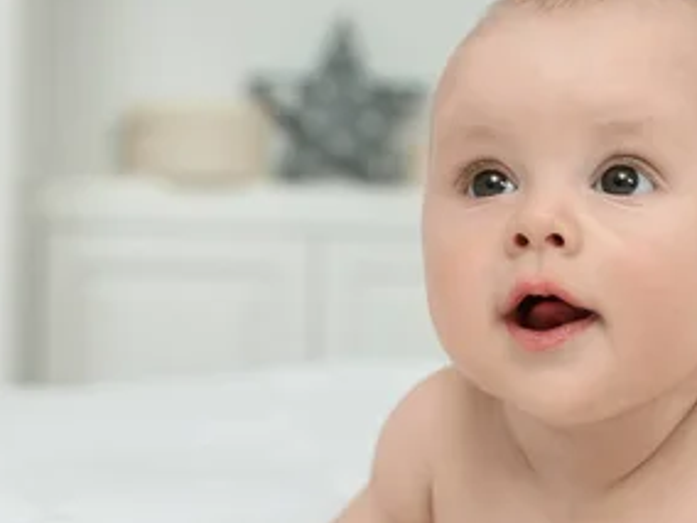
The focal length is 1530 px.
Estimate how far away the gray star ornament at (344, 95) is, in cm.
247.5
